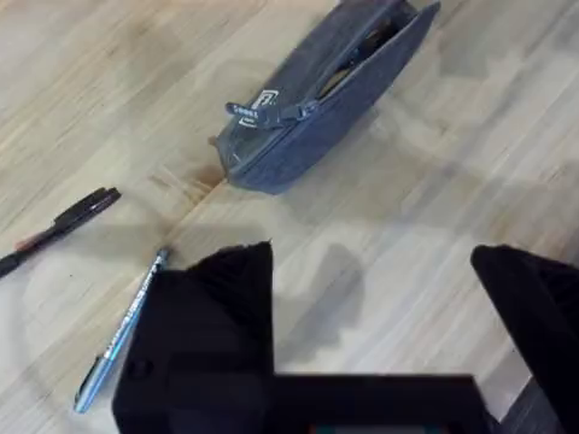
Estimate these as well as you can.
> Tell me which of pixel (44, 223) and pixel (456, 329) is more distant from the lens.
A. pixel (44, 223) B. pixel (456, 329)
B.
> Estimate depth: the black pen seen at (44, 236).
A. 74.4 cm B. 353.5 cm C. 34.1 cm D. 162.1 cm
C.
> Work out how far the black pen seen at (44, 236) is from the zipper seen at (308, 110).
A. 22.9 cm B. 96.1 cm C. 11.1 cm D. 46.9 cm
A.
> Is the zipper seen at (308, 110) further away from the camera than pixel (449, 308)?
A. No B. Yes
A.
